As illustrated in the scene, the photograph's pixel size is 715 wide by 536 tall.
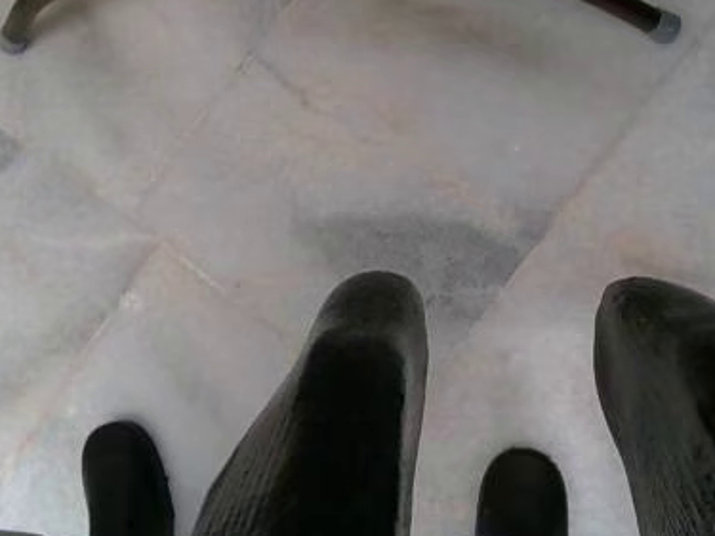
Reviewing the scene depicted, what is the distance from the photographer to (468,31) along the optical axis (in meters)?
0.697

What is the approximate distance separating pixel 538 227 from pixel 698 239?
134 millimetres

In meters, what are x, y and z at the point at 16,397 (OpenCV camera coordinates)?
(-0.314, 0.120, 0.725)

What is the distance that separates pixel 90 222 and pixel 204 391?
0.199 meters

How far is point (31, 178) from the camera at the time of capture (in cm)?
75.9

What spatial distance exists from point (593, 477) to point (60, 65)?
633mm

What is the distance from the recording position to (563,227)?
2.151 ft

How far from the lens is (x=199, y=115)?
0.734 meters

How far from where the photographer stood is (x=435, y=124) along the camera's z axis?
0.690 m

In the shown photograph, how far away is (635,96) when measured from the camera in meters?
0.660

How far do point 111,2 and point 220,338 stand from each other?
0.359 m

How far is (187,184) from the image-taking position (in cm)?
72.6

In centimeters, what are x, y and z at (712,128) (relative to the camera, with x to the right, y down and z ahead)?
(30.6, -12.0, 64.5)

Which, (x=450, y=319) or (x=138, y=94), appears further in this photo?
(x=138, y=94)

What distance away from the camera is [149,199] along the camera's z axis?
0.731 metres

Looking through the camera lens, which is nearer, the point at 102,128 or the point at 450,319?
the point at 450,319

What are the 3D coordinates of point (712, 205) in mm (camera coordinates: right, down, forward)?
(301, -53, 637)

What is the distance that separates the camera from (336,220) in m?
0.694

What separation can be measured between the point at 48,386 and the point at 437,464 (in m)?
0.363

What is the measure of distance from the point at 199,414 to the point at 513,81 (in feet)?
1.341
